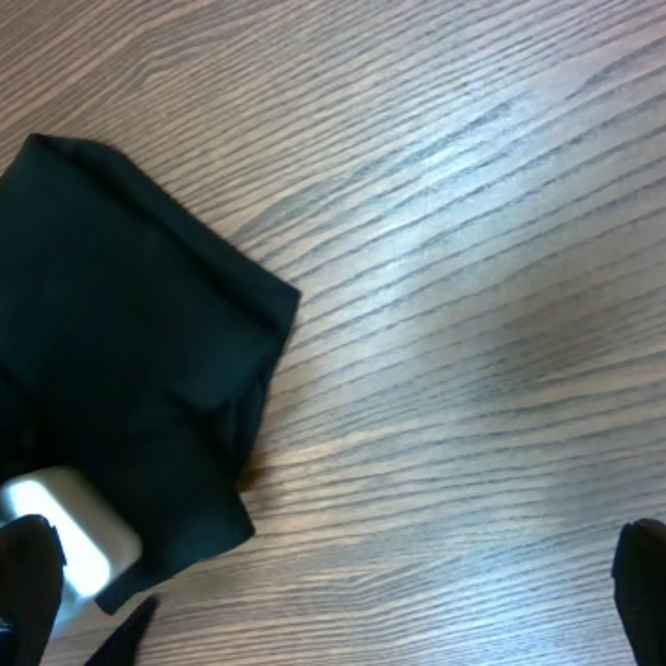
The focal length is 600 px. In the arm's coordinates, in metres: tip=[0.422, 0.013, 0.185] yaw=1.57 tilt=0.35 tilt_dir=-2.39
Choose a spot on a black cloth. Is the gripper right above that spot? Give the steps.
Black cloth: pixel (89, 324)
Going straight down, the gripper lands at: (440, 337)
Error right in the image ≈ -0.180 m
Error up in the image ≈ -0.001 m
Image right, in the arm's axes = (cos(yaw), sin(yaw)) = (cos(1.57), sin(1.57)) = (0.001, 1.000)
Image up, in the arm's axes = (-sin(yaw), cos(yaw)) = (-1.000, 0.001)
Move = error right × image right + error up × image up = -0.180 × (0.001, 1.000) + (-0.001) × (-1.000, 0.001) = (0.001, -0.180) m
Goal = tip + move = (0.422, 0.013) + (0.001, -0.180) = (0.423, -0.167) m
Length of the move = √(0.001² + (-0.180)²) = 0.180 m
Lined up (within 0.02 m)? 0.180 ≥ 0.02, so no
